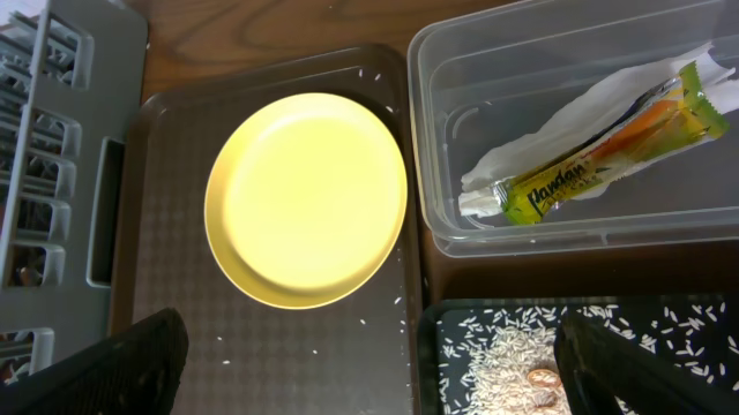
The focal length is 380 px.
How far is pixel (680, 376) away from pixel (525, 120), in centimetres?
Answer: 25.9 centimetres
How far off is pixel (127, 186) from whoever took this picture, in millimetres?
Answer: 387 millimetres
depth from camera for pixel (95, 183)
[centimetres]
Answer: 36.4 centimetres
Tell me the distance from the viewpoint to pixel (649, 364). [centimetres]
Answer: 6.6 centimetres
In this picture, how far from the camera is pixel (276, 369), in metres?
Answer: 0.312 metres
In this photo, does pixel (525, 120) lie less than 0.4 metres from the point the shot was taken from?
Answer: yes
